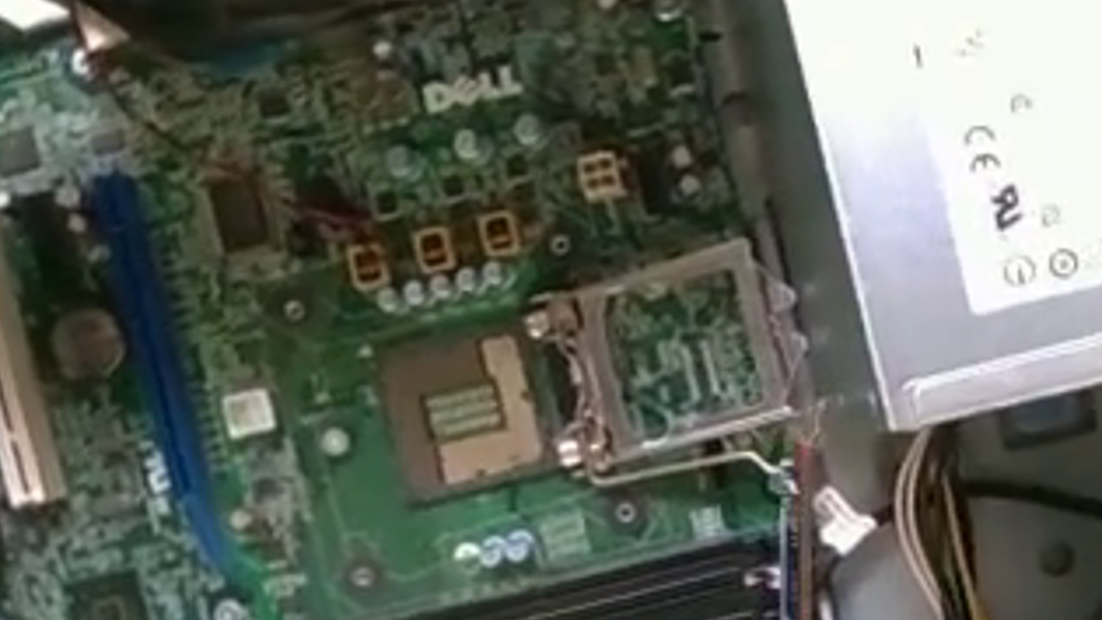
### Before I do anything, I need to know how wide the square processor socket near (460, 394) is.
I'd estimate 4.1 cm.

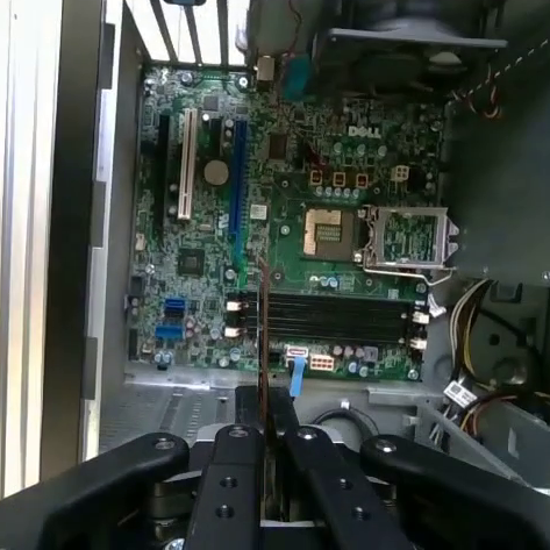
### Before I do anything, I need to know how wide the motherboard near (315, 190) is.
I'd estimate 24.7 cm.

